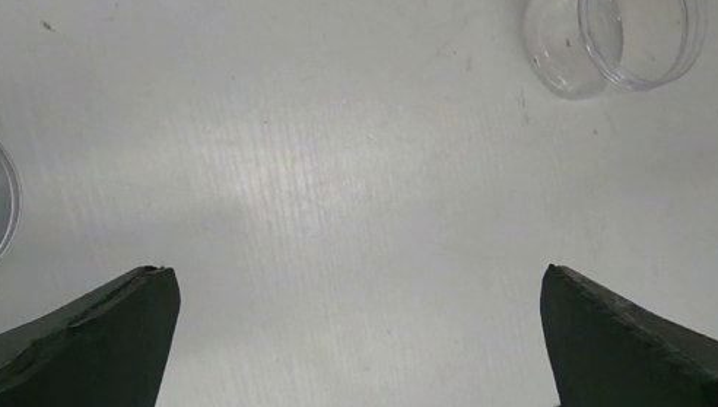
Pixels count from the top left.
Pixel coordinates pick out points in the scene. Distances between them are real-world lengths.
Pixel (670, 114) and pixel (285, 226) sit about two hundred eighty-six millimetres from each other.
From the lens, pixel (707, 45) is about four hundred fifty-one millimetres away.
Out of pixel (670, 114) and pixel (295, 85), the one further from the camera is pixel (670, 114).
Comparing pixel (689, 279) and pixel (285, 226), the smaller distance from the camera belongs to pixel (285, 226).
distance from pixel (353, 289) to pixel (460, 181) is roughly ninety-two millimetres
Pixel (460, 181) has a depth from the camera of three hundred eighty-three millimetres.
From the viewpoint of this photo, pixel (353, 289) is three hundred sixty-one millimetres away.
